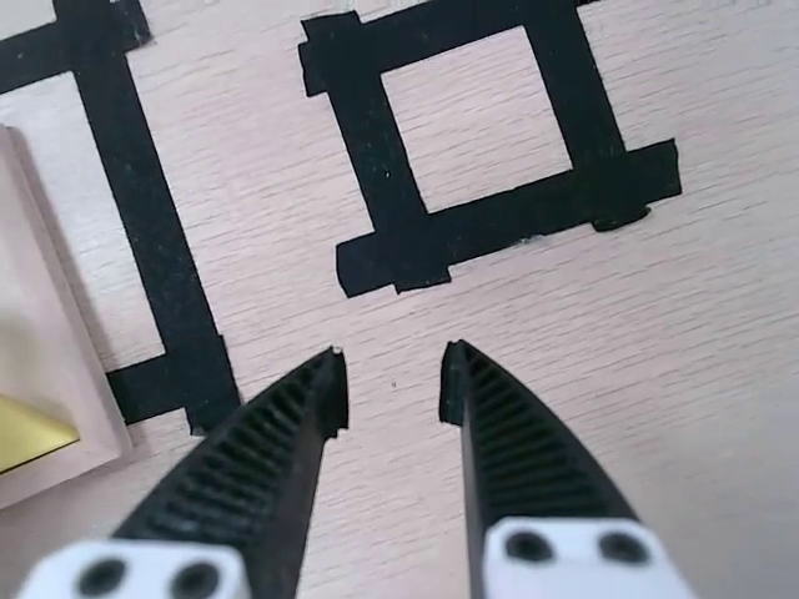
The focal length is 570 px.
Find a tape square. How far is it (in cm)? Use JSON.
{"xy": [481, 125], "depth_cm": 18.9}
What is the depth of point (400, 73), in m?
0.190
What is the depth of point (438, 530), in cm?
18.3
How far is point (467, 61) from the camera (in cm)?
19.0
